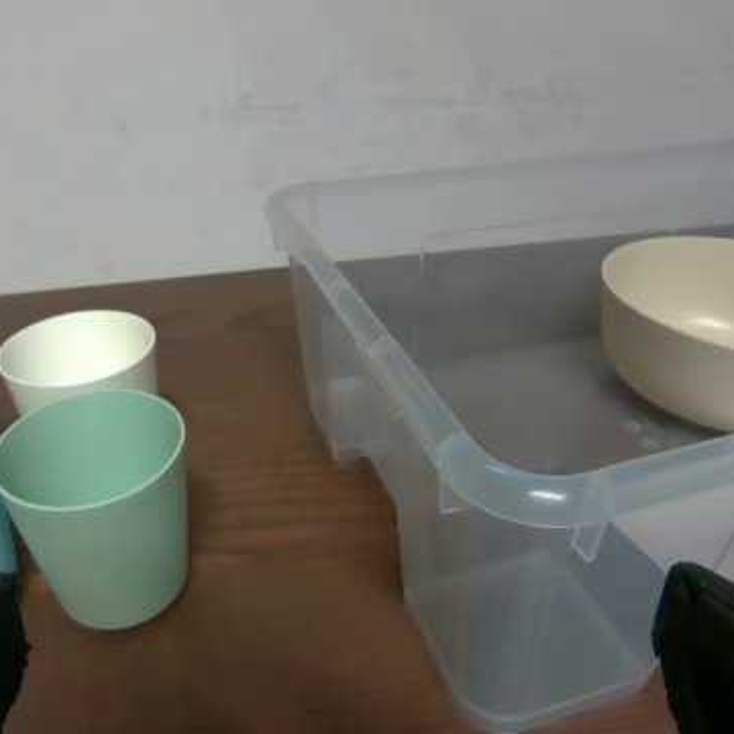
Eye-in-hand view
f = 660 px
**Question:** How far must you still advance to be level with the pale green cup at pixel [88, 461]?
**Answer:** 187mm.

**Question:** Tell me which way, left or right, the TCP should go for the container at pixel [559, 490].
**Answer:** Right.

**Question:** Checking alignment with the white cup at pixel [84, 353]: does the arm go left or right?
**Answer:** Left.

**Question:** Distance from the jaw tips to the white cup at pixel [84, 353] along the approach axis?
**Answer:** 260mm.

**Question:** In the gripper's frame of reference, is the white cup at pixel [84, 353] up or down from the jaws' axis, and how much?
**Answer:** 81mm down.

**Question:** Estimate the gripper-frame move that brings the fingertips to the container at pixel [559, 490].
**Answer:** 58mm right, 26mm down, 63mm forward.

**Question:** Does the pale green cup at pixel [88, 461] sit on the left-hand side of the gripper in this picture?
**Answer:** Yep.

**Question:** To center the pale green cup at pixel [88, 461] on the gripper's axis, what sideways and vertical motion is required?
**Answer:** 111mm left, 103mm down.

